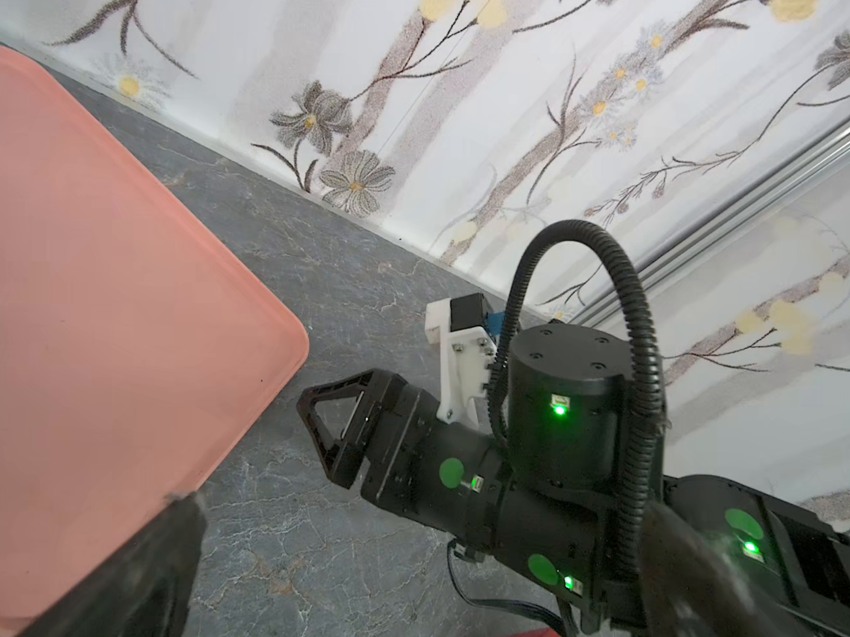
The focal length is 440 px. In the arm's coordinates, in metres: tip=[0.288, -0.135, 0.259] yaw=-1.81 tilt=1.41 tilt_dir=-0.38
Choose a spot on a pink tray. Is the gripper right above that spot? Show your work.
Pink tray: pixel (36, 351)
Where the gripper would land: below the picture
Gap right in the picture: about -0.112 m
Gap up in the picture: about 0.152 m
Picture right, in the arm's axes = (cos(yaw), sin(yaw)) = (cos(-1.81), sin(-1.81)) = (-0.237, -0.972)
Picture up, in the arm's axes = (-sin(yaw), cos(yaw)) = (0.972, -0.237)
Move = gap right * picture right + gap up * picture up = -0.112 * (-0.237, -0.972) + 0.152 * (0.972, -0.237) = (0.174, 0.073) m
Target = tip + move = (0.288, -0.135) + (0.174, 0.073) = (0.462, -0.062) m
Distance to move = sqrt(0.174^2 + 0.073^2) = 0.189 m
Lined up (within 0.02 m)? 0.189 >= 0.02, so no
